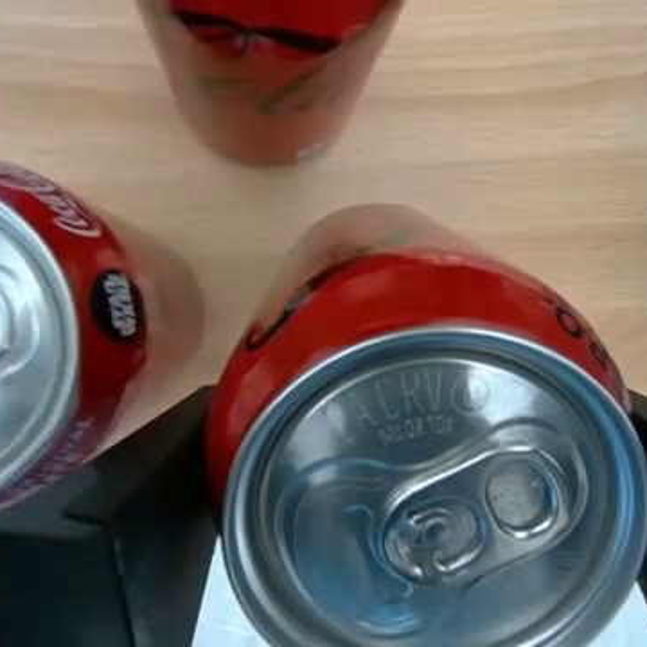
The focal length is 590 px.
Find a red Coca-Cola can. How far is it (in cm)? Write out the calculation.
Location: (430, 468)
Opposite edges: (207, 423), (631, 427)
Size in the image = √((631 - 207)² + (427 - 423)²) = 424 px
Physical size ≈ 5.7 cm
Distance = focal length · physical size / size in the image = 590 · 5.7 / 424 = 7.9 cm
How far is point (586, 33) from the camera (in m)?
0.232
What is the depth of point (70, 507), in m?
0.063
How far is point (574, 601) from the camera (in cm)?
7.7
